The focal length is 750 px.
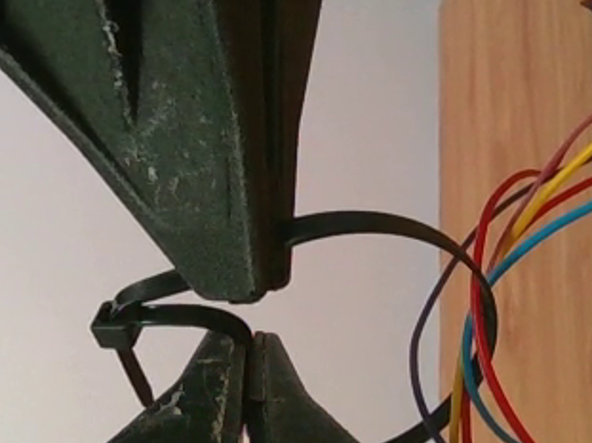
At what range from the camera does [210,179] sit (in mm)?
118

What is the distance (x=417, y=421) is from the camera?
2.032 ft

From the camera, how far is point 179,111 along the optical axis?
12.0 centimetres

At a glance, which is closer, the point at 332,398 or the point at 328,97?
the point at 332,398

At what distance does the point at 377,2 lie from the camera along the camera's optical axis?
78.4 cm

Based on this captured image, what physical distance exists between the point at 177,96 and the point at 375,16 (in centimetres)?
69.1

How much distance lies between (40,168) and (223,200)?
0.602m

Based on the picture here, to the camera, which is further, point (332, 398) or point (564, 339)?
point (332, 398)

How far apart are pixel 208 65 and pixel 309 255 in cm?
55.4

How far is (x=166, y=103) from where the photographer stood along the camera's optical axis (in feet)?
0.398

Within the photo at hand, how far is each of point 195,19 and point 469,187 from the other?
0.504 meters

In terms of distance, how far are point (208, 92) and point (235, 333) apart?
44 millimetres

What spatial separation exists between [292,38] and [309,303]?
0.536 m

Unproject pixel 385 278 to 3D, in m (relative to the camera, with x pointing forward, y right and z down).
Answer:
(0.666, 0.078, 0.051)

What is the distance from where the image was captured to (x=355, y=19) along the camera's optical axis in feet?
2.539

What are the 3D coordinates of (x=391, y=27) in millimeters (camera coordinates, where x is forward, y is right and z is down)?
(773, 96, -198)

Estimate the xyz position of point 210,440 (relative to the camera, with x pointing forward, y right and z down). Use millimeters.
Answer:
(86, -10, 26)

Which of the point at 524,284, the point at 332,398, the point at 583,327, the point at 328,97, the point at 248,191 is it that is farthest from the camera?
the point at 328,97

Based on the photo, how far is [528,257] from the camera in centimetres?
46.3

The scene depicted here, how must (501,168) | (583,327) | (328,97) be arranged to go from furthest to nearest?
(328,97) → (501,168) → (583,327)

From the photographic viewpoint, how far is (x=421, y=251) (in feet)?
2.225

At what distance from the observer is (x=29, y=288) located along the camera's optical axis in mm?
631

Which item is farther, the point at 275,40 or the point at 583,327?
the point at 583,327
